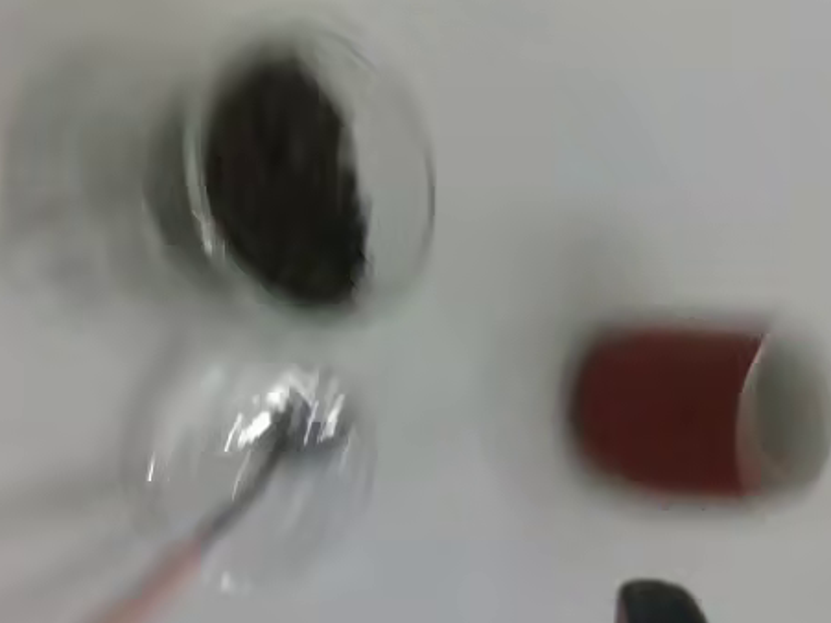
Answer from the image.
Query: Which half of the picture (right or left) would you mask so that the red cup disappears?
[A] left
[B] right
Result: [B] right
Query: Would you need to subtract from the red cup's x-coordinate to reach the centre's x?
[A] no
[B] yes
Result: [B] yes
